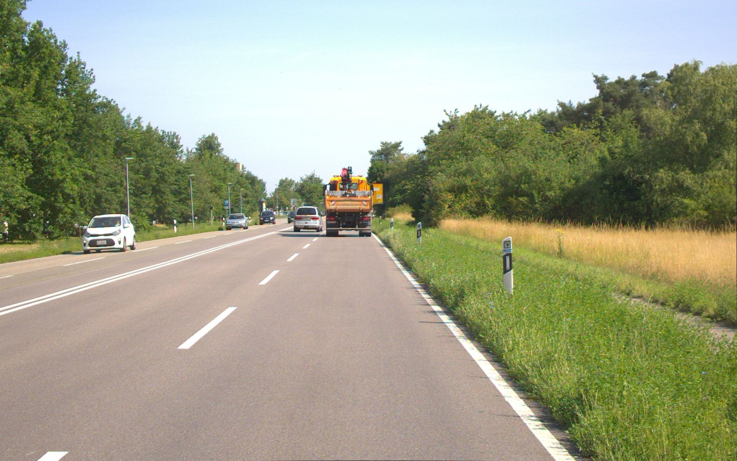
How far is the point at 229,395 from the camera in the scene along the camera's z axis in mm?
10825

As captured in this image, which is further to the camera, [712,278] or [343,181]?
[343,181]

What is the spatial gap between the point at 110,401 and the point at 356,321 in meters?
7.75

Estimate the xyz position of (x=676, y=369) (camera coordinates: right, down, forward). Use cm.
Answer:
(247, 113, 1045)

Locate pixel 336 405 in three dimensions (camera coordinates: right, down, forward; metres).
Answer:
(-0.23, 1.41, 10.41)

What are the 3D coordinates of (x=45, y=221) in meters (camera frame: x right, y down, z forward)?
(-18.27, -0.28, 74.85)

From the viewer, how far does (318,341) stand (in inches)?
604

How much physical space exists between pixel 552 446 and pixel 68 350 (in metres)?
7.00

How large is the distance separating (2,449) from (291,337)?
7497 mm

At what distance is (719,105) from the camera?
7986 centimetres

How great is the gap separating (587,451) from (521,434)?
97cm

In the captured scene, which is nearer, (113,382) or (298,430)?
(298,430)

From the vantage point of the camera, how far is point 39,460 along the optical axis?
8045 millimetres

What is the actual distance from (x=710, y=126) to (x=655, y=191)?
5042 mm

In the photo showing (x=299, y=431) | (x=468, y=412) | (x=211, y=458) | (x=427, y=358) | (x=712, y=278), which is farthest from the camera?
(x=712, y=278)

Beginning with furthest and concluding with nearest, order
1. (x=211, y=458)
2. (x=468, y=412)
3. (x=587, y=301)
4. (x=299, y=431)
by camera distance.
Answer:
(x=587, y=301) > (x=468, y=412) > (x=299, y=431) > (x=211, y=458)

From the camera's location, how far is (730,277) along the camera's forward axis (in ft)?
73.5

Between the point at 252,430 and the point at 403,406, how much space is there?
1.61 metres

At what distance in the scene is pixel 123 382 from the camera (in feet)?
38.3

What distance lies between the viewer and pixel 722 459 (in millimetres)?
6604

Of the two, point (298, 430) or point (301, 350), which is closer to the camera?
point (298, 430)

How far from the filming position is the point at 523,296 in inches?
668

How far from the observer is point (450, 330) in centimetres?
1662
